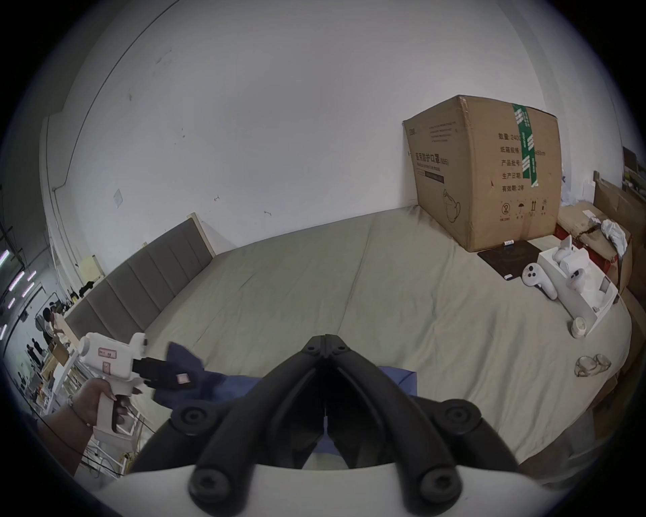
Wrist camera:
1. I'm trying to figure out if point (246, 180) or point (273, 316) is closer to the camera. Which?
point (273, 316)
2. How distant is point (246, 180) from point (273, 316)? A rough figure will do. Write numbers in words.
ninety-two centimetres
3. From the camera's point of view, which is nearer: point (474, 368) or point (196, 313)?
point (474, 368)
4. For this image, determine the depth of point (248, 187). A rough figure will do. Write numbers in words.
one hundred eleven centimetres
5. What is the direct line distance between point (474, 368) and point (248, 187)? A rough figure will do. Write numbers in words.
one hundred thirty-two centimetres
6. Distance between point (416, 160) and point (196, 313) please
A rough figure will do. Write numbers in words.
one hundred twenty-nine centimetres
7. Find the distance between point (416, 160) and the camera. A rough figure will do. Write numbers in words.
eighty-four centimetres
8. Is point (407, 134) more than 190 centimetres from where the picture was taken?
no
